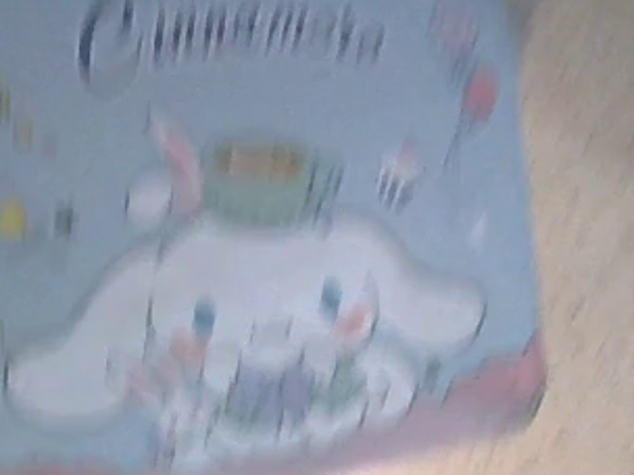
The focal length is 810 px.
I want to know how far the surface at x=222, y=315 is from the camera. No need to be exact.

about 20 centimetres

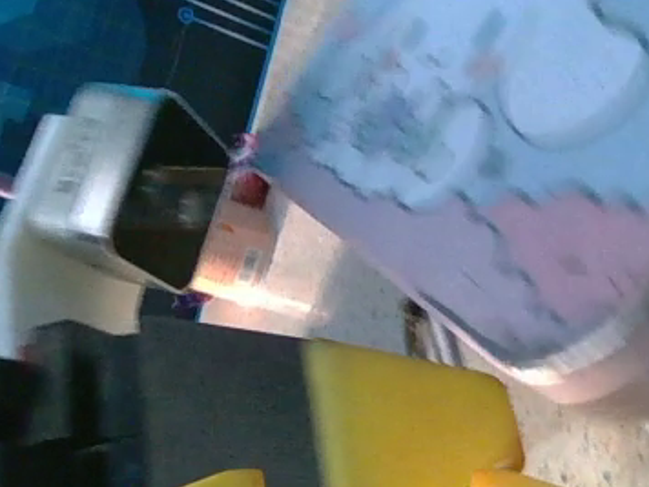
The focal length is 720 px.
I want to know how far the surface at x=296, y=341 is from the camera. No need to be exact.

about 12 centimetres

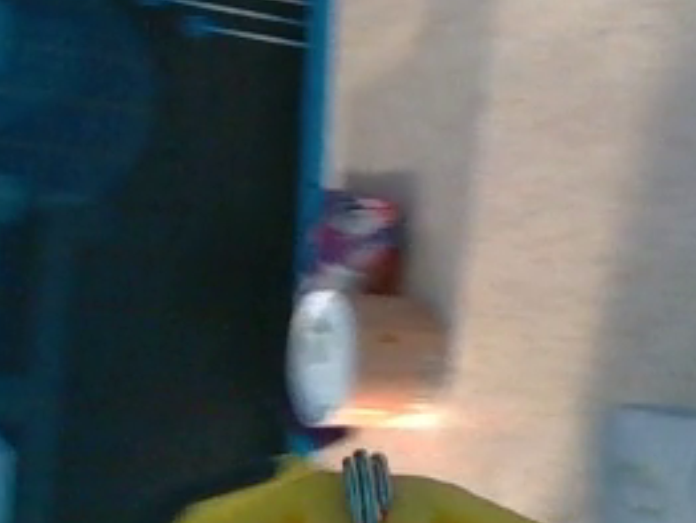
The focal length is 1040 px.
I want to know how far the surface at x=466, y=171 is from the camera. No need to be exact.

about 58 centimetres

